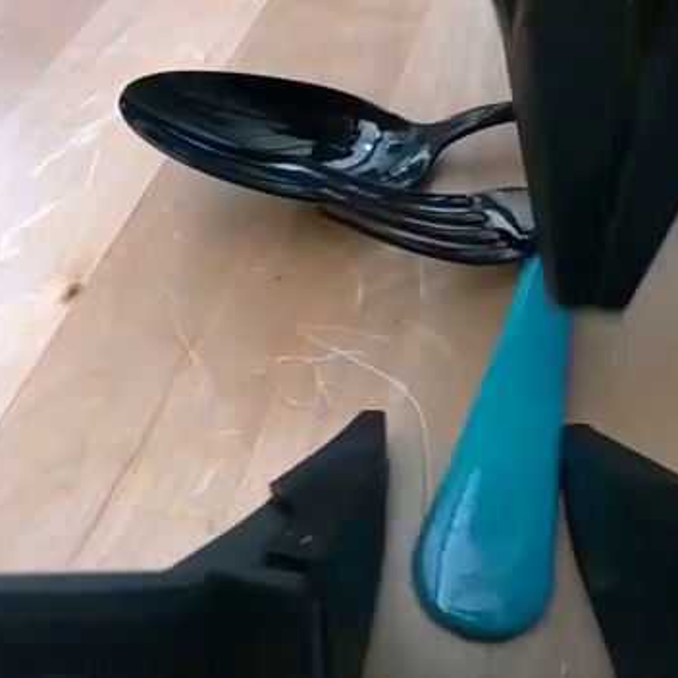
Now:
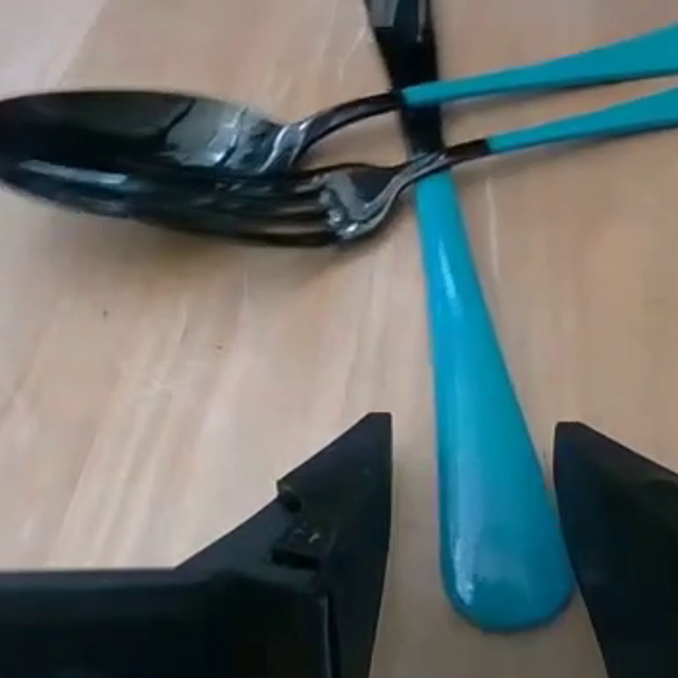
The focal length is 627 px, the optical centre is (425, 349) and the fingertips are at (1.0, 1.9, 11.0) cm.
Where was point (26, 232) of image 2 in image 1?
[198, 196]
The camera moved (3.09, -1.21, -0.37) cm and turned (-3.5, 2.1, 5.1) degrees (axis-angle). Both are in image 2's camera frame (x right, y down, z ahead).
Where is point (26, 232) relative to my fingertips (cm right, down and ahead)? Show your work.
In image 1: (198, 196)
Lens distortion: small
With the camera's turn undone = (198, 196) rotated by (3.5, -2.1, -5.1) degrees = (153, 175)
Disparity in x = 153 - 26 = 127 px
Pixels from centre = 153 - 425 = -272 px
Depth = (focal length * move right - pixels from centre * move ahead) / disparity = (627 * 3.09 - (-272) * (-0.37)) / 127 = (1937.43 - 100.64) / 127 = 1836.79 / 127 = 14.5 cm
Right of the camera = (x - centre x) * depth / focal length = (26 - 425) * 14.5 / 627 = -9.2 cm
Down from the camera = (y - centre y) * depth / focal length = (232 - 349) * 14.5 / 627 = -2.7 cm
Offset = (right, down, depth) - fingertips = (-9.2, -2.7, 14.5) - (1.0, 1.9, 11.0) = (-10.2, -4.6, 3.5) cm
If I closed now, would that point be between the fingertips? no
